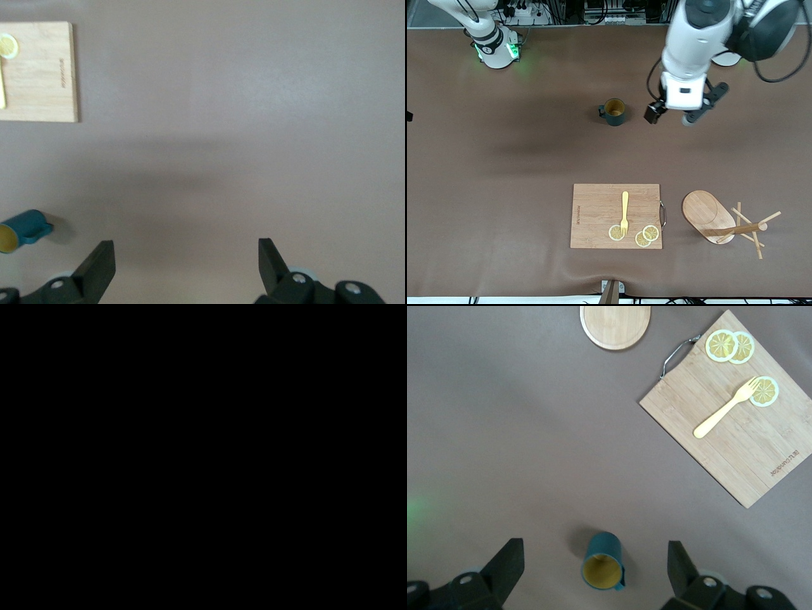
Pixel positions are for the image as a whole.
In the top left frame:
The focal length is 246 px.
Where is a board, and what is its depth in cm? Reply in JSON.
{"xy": [38, 72], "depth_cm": 60.5}
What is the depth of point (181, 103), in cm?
58.8
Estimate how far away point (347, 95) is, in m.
0.532
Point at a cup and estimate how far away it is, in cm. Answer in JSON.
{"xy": [22, 229], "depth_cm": 61.2}
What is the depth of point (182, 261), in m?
0.654
